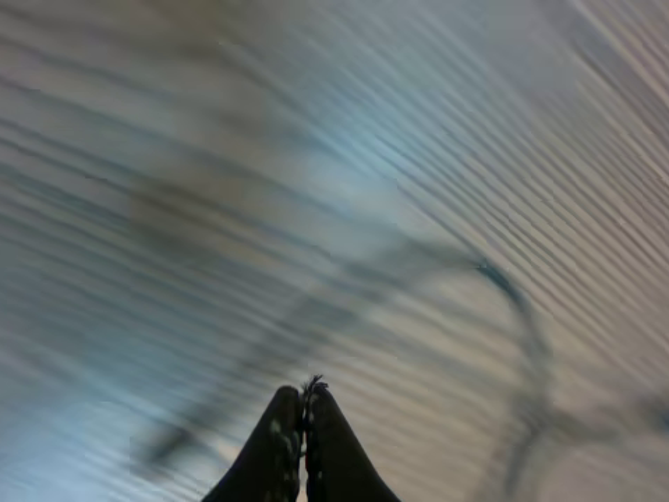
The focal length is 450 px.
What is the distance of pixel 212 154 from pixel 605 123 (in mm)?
153

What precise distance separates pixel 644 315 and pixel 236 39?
21.0 cm

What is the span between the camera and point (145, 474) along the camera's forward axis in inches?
7.08

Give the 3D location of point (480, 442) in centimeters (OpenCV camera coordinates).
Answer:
(6.7, 8.8, 21.1)

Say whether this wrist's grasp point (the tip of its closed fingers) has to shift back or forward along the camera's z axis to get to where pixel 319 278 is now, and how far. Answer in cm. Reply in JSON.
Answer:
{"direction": "forward", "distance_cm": 8.0}

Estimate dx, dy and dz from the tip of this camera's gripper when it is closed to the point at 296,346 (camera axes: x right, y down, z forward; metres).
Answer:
(-0.009, 0.004, 0.085)

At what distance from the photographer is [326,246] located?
6.77 inches

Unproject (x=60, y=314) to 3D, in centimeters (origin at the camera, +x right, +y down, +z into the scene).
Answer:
(-9.9, 2.3, 15.7)

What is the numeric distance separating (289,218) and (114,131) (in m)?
0.066

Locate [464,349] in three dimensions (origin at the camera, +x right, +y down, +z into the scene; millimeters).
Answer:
(56, 42, 197)

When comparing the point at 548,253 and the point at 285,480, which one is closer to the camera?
the point at 285,480

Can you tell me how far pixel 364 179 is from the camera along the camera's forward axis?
0.553 ft

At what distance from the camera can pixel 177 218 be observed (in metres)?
0.157

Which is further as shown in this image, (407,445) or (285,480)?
(407,445)

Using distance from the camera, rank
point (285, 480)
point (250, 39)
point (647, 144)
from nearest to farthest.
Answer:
1. point (285, 480)
2. point (250, 39)
3. point (647, 144)

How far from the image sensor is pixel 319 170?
0.164 m

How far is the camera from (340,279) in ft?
0.579

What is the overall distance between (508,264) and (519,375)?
0.176ft

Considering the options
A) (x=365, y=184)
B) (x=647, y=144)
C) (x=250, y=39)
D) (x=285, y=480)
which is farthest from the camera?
(x=647, y=144)

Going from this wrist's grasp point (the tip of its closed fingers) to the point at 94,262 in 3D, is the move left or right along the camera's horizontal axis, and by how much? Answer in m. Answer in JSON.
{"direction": "left", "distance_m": 0.079}

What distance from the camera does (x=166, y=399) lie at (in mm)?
174

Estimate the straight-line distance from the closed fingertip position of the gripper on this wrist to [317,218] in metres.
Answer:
0.087

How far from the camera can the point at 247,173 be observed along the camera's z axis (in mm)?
159

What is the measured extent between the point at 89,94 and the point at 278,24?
0.066 metres

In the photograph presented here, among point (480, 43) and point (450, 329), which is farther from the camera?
point (450, 329)

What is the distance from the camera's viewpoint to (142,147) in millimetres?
149
